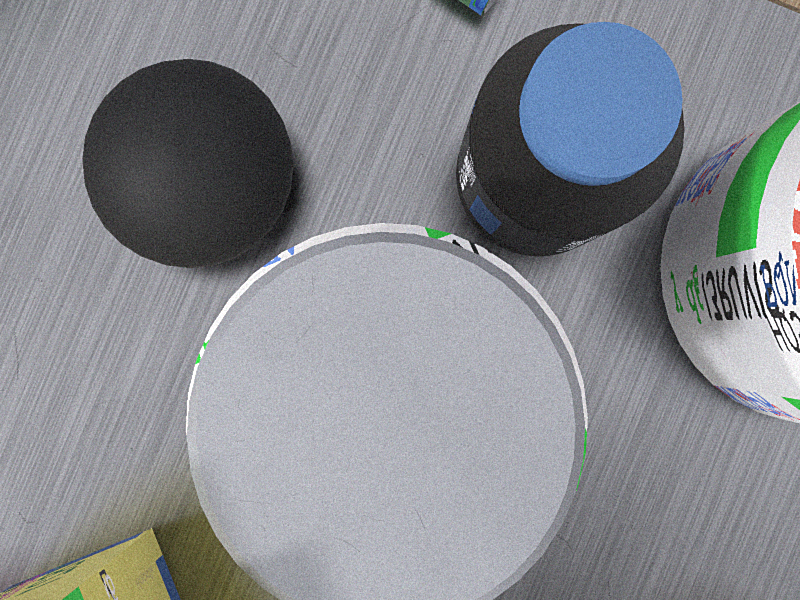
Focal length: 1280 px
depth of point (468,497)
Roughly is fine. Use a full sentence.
Looking through the camera, point (468,497) is about 0.23 meters away.

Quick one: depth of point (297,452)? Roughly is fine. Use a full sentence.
Along the camera's viewing axis, point (297,452) is 0.23 meters out.

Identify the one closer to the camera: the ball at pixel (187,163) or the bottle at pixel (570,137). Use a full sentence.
Looking at the ball at pixel (187,163) and the bottle at pixel (570,137), the camera sits closer to the bottle.

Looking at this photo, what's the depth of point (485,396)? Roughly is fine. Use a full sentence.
The range from the camera to point (485,396) is 0.23 meters.

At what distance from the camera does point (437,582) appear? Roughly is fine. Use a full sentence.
Point (437,582) has a depth from the camera of 0.23 meters.

